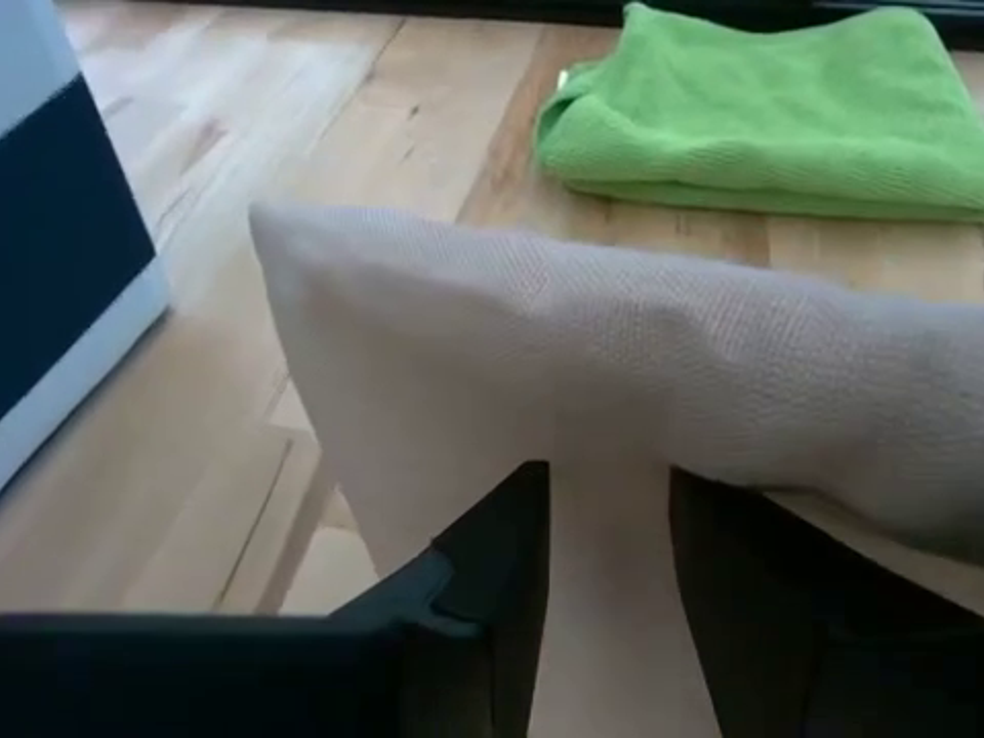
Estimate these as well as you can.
Laterally, the towel located at x=714, y=390 lies away from the gripper tips by 1.0 cm to the right.
From the lens, the towel located at x=714, y=390 is about 8.5 cm away.
